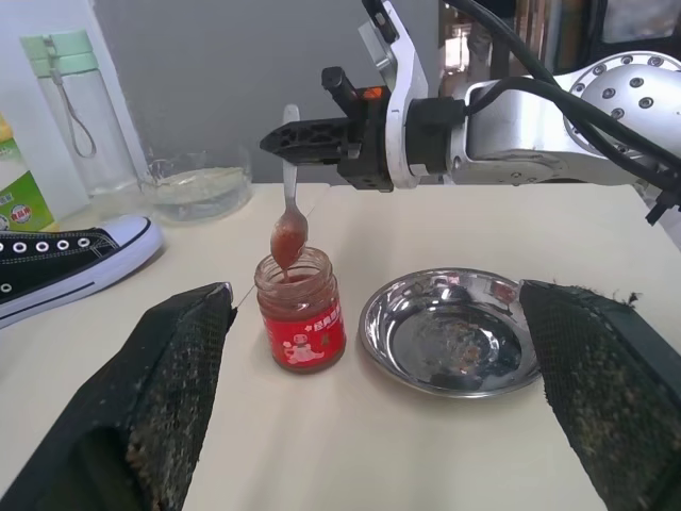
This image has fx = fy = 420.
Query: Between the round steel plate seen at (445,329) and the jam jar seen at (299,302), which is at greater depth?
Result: Farther: the round steel plate
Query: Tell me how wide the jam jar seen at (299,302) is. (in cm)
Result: Approximately 5.3 cm.
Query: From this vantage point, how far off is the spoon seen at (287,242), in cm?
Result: 27.7 cm or so.
